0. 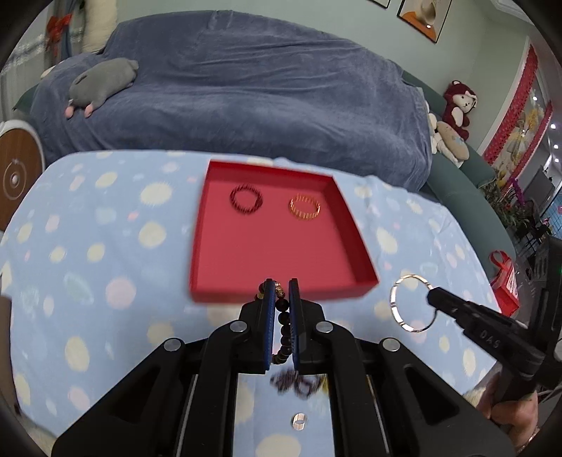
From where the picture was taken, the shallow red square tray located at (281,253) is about 12.7 in away.
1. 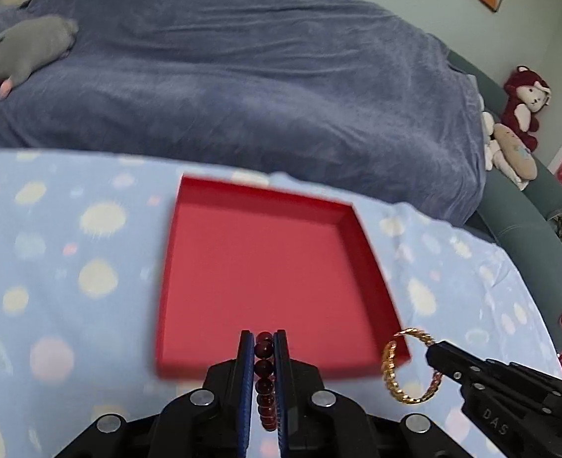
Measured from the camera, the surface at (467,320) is 16.1 in away.
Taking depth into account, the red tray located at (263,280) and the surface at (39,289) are 10.0 in apart.
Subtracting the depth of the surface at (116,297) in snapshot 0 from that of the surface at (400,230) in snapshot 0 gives 9.3 in.
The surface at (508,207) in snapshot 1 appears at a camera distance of 42.5 in.
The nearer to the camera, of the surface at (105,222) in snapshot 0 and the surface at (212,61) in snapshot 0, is the surface at (105,222) in snapshot 0.
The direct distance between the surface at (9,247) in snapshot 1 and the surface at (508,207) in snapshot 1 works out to 62.0 in.
